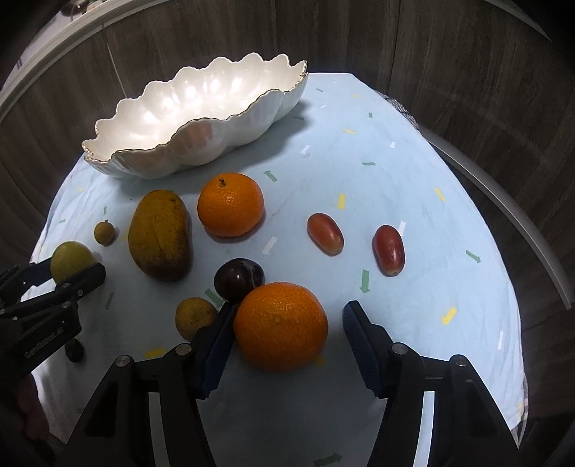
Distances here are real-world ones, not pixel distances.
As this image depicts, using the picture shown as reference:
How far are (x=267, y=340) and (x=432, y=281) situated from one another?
0.366 feet

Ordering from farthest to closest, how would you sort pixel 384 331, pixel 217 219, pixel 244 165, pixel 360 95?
pixel 360 95
pixel 244 165
pixel 217 219
pixel 384 331

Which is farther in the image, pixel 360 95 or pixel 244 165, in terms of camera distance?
pixel 360 95

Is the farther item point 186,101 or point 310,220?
point 186,101

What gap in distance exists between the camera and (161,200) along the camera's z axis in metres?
0.135

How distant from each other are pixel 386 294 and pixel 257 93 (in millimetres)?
303

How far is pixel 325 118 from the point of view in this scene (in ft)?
0.767

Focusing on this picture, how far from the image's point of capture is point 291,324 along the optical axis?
0.284 ft

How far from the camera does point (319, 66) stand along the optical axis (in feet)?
1.345

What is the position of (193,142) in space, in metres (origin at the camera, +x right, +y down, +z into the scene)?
(-0.069, -0.075, 0.136)

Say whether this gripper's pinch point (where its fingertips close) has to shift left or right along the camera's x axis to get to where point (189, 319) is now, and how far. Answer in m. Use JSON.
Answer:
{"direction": "left", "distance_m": 0.053}

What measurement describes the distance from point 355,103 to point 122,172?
0.975 feet

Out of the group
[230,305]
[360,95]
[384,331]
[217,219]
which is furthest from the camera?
[360,95]

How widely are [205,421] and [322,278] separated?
0.371ft

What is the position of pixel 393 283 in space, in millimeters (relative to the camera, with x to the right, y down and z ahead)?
(65, 23, 126)

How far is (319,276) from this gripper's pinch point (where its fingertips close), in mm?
25

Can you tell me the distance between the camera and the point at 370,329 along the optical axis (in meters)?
0.083

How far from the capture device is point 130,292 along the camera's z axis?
0.132 meters

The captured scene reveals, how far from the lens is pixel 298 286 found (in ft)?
0.336

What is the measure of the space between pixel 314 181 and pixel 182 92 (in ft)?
0.960

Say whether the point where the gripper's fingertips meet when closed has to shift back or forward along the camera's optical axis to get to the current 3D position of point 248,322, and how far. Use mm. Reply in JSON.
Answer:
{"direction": "back", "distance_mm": 40}

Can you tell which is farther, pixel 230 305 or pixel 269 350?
pixel 230 305

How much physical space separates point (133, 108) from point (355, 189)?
1.119 ft

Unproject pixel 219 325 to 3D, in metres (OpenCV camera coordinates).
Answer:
(-0.031, 0.035, 0.089)

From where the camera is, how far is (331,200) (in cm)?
16.4

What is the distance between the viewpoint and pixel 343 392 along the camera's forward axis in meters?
0.095

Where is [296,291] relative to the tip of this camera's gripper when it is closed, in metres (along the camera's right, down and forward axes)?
(0.002, -0.016, -0.031)
